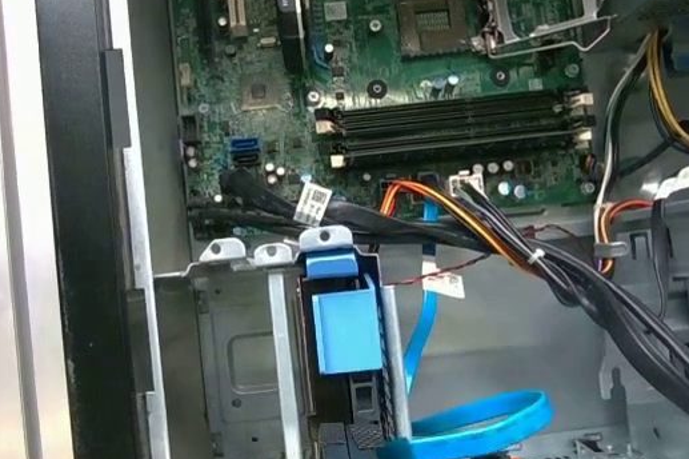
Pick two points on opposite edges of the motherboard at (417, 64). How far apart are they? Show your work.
Actual span ~ 24.2 cm
Edges: (176, 64), (580, 64)
Span in the image = 580 - 176 = 404 px
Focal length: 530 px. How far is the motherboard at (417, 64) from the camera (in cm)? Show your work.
Distance from the camera = focal length * actual span / span in the image = 530 * 24.2 / 404 = 31.7 cm
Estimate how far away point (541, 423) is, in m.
0.18
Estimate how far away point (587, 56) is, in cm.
32.7
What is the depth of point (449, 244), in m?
0.26
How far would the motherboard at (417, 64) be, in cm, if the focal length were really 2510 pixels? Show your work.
Distance from the camera = focal length * actual span / span in the image = 2510 * 24.2 / 404 = 150.4 cm
